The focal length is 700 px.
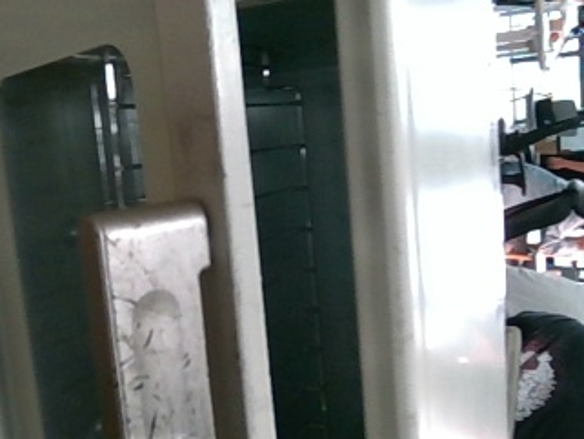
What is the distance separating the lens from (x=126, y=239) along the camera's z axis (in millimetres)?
154

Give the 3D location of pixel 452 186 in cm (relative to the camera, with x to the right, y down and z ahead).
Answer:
(5.7, -1.1, 25.4)

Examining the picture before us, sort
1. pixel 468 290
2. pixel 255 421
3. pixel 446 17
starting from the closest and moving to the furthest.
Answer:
pixel 255 421 < pixel 446 17 < pixel 468 290

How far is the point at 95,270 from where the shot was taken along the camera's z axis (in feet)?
0.489

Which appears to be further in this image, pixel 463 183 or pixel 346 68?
pixel 463 183

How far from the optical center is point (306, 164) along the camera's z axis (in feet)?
1.437

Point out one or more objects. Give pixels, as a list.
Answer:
- oven door [79,303]

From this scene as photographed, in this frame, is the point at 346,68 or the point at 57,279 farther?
the point at 57,279

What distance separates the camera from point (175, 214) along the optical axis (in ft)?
0.546

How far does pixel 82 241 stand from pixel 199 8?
61 mm

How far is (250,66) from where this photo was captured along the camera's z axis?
1.321ft

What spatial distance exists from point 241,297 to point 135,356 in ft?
0.107

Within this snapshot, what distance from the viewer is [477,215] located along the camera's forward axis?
0.984 feet

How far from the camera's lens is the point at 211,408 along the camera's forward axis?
0.176 metres

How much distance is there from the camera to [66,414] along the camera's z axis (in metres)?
0.258

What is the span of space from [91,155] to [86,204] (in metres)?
0.020

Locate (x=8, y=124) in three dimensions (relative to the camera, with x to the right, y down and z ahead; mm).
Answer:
(-104, -35, 252)
